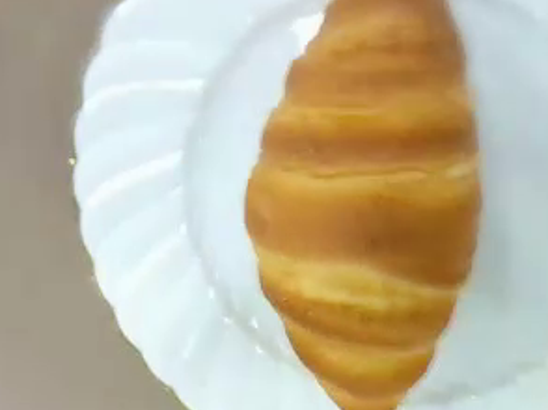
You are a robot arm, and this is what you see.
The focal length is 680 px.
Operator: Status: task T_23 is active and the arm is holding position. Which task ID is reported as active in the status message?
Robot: T_23
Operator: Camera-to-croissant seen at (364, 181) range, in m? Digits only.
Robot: 0.169
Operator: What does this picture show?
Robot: A golden-brown croissant rests on a white plate with a scalloped, fluted edge, set on a plain brownish-grey surface.
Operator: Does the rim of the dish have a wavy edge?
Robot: Yes, its rim is wavy.
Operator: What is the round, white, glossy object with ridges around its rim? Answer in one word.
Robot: Plate
